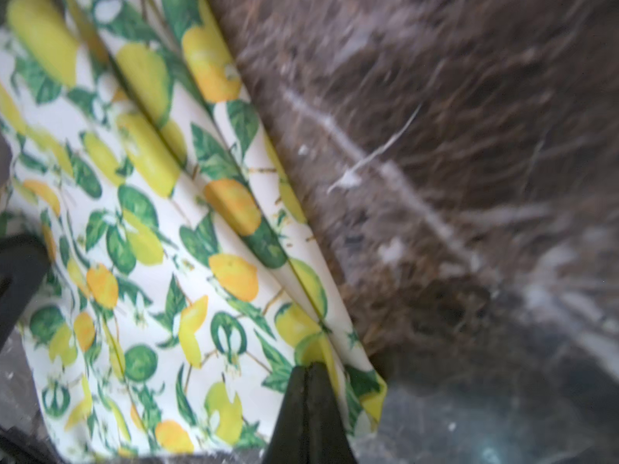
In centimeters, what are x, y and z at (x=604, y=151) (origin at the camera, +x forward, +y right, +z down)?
(6.0, 6.9, -1.8)

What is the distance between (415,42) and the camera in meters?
0.069

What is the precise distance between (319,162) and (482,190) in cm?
4.9

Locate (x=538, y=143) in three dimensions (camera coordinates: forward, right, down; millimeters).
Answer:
(64, 57, -21)

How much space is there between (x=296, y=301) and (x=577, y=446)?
94mm

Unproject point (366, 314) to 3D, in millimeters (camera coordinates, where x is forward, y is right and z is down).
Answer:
(95, 21, 28)

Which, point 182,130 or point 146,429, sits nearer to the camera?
point 182,130

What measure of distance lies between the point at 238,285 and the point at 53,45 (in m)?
0.101

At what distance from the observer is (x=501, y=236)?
72 millimetres

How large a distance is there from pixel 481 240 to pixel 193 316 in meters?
0.111

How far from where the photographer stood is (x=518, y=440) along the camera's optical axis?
8.4cm

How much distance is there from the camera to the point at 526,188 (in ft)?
0.221

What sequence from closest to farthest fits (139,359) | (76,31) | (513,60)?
1. (513,60)
2. (76,31)
3. (139,359)

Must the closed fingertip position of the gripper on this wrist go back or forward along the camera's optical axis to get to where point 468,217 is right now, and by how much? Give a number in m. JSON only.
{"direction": "back", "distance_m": 0.020}

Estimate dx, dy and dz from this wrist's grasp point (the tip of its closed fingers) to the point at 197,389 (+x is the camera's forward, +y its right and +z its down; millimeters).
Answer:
(21, -49, 16)

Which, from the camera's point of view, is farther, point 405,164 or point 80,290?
point 80,290

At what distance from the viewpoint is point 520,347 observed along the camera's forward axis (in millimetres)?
77

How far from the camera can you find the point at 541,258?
70 millimetres

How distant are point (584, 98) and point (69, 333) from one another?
0.781 ft

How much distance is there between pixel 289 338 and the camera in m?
0.093

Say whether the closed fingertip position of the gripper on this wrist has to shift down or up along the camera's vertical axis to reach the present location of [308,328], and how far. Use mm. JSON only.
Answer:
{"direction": "up", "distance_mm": 18}

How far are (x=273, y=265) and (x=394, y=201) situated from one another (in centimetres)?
4.6

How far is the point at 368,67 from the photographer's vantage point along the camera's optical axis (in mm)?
75

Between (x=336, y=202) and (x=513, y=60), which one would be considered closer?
(x=513, y=60)

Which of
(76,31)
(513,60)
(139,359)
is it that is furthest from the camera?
(139,359)

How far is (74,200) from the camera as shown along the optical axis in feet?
0.401

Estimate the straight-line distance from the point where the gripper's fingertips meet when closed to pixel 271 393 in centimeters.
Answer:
1.9
